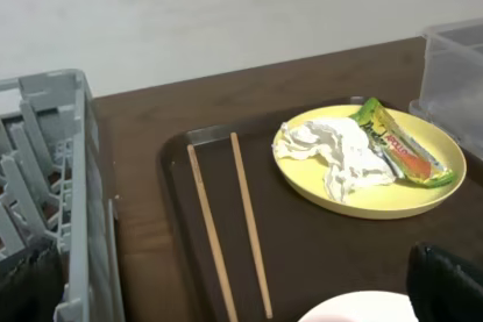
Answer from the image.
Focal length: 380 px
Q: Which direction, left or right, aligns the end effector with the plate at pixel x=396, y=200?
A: Right for the plate at pixel x=396, y=200.
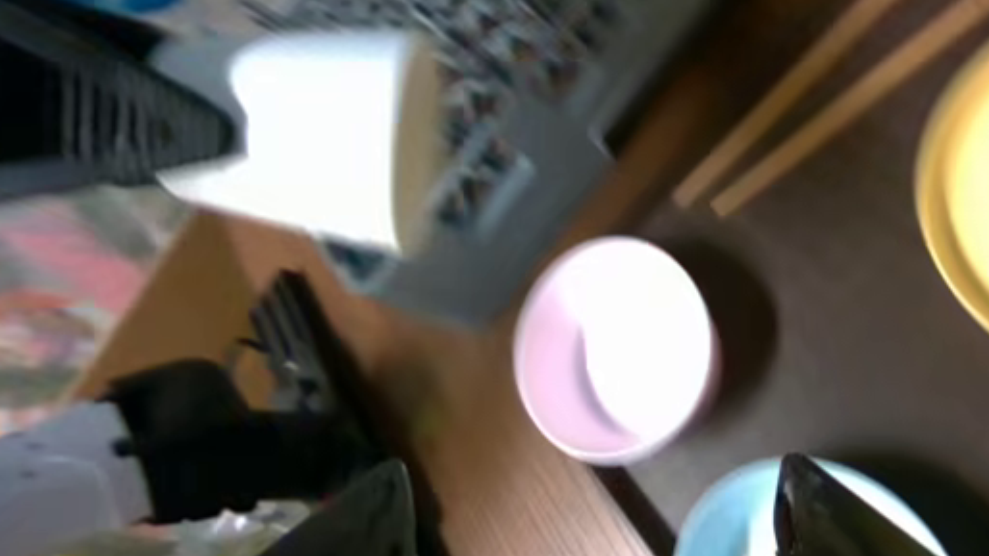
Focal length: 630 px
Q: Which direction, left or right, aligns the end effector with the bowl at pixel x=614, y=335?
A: Right for the bowl at pixel x=614, y=335.
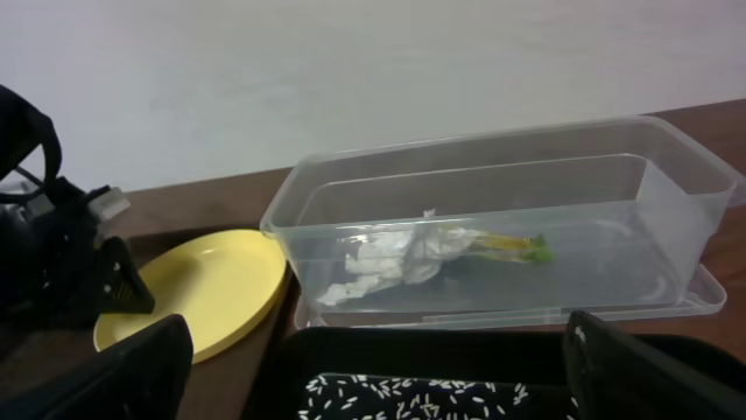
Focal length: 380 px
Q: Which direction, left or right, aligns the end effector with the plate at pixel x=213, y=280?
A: Left for the plate at pixel x=213, y=280.
